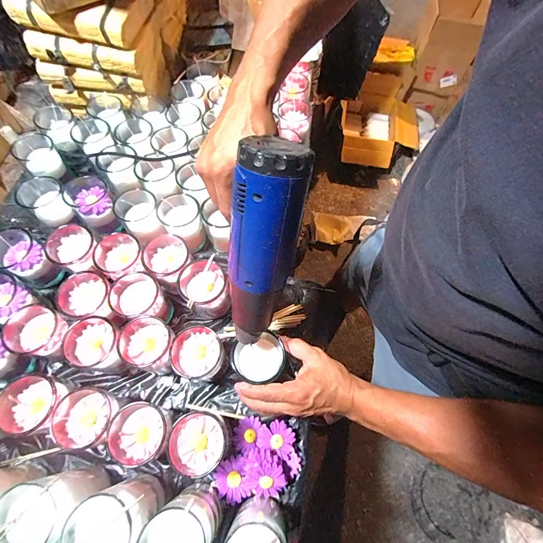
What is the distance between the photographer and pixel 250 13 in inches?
27.60

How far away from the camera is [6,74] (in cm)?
154.6

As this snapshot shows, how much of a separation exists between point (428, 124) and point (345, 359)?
4.348ft

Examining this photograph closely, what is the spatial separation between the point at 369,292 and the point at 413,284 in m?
0.23

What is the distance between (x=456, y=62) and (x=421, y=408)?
1.75 metres

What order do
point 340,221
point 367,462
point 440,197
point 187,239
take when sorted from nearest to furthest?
1. point 440,197
2. point 187,239
3. point 367,462
4. point 340,221

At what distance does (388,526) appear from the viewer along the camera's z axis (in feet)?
3.20

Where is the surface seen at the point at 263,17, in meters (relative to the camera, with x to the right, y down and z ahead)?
(-0.008, -0.257, 0.309)

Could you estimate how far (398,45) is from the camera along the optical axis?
1590 millimetres

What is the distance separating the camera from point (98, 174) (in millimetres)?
650

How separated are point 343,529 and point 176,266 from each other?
1.01 metres

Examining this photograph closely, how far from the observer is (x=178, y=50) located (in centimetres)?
74.1

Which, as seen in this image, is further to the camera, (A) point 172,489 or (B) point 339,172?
(B) point 339,172

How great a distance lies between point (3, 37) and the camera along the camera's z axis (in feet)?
4.08

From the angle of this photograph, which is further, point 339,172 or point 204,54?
point 339,172

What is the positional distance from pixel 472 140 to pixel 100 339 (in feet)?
1.60

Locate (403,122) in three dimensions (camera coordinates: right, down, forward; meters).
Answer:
(0.659, -0.741, 1.518)

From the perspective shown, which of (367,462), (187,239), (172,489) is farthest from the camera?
(367,462)

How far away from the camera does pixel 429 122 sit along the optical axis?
1.64 m

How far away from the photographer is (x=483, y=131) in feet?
0.74

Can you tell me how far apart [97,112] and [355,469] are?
1.28 metres

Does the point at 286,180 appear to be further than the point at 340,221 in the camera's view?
No

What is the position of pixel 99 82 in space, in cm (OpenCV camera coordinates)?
(-34.5, -37.9, 61.0)
